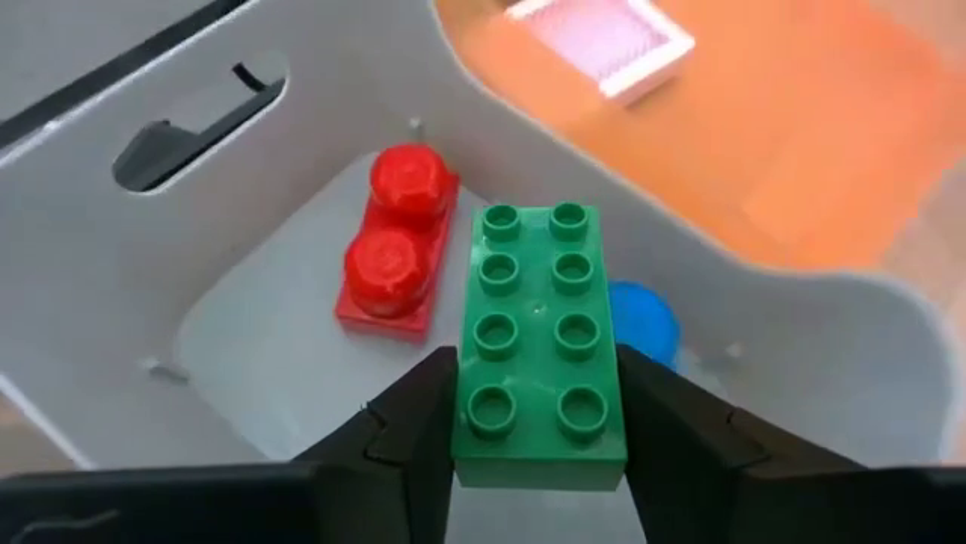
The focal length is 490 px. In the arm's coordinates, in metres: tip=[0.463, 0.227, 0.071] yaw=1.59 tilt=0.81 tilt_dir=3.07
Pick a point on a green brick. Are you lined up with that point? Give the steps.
Green brick: pixel (539, 340)
Spot straight below the gripper: (532, 362)
Offset right in the image ≈ -0.002 m
Offset up in the image ≈ -0.001 m
Image right, in the arm's axes = (cos(yaw), sin(yaw)) = (cos(1.59), sin(1.59)) = (-0.019, 1.000)
Image up, in the arm's axes = (-sin(yaw), cos(yaw)) = (-1.000, -0.019)
Move = offset right × image right + offset up × image up = -0.002 × (-0.019, 1.000) + (-0.001) × (-1.000, -0.019) = (0.001, -0.002) m
Goal = tip + move = (0.463, 0.227) + (0.001, -0.002) = (0.464, 0.225) m
Distance to move = √(0.001² + (-0.002)²) = 0.002 m
Lined up (within 0.02 m)? 0.002 < 0.02, so yes
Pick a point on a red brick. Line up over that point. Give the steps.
Red brick: pixel (396, 239)
Spot straight below the gripper: (532, 362)
Offset right in the image ≈ -0.036 m
Offset up in the image ≈ 0.045 m
Image right, in the arm's axes = (cos(yaw), sin(yaw)) = (cos(1.59), sin(1.59)) = (-0.019, 1.000)
Image up, in the arm's axes = (-sin(yaw), cos(yaw)) = (-1.000, -0.019)
Move = offset right × image right + offset up × image up = -0.036 × (-0.019, 1.000) + 0.045 × (-1.000, -0.019) = (-0.044, -0.037) m
Goal = tip + move = (0.463, 0.227) + (-0.044, -0.037) = (0.419, 0.190) m
Distance to move = √((-0.044)² + (-0.037)²) = 0.057 m
Lined up to begin with (within 0.02 m)? 0.057 ≥ 0.02, so no
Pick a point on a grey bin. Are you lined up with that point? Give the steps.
Grey bin: pixel (227, 327)
Spot straight below the gripper: (532, 362)
Offset right in the image ≈ -0.095 m
Offset up in the image ≈ 0.028 m
Image right, in the arm's axes = (cos(yaw), sin(yaw)) = (cos(1.59), sin(1.59)) = (-0.019, 1.000)
Image up, in the arm's axes = (-sin(yaw), cos(yaw)) = (-1.000, -0.019)
Move = offset right × image right + offset up × image up = -0.095 × (-0.019, 1.000) + 0.028 × (-1.000, -0.019) = (-0.026, -0.096) m
Goal = tip + move = (0.463, 0.227) + (-0.026, -0.096) = (0.437, 0.131) m
Distance to move = √((-0.026)² + (-0.096)²) = 0.099 m
Lined up (within 0.02 m)? 0.099 ≥ 0.02, so no
